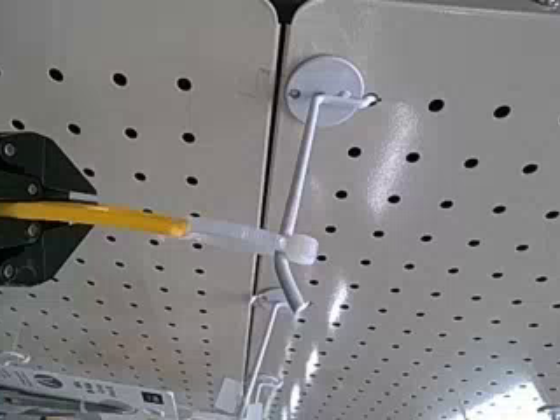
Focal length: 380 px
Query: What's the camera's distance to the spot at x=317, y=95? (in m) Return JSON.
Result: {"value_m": 0.162}
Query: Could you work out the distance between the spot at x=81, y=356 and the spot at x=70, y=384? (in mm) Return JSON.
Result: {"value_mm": 213}
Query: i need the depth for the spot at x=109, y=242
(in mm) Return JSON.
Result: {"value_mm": 246}
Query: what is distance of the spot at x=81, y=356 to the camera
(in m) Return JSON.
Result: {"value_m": 0.390}
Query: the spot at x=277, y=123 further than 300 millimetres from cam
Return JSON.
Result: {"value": false}
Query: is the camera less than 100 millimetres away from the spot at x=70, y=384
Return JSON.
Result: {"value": false}
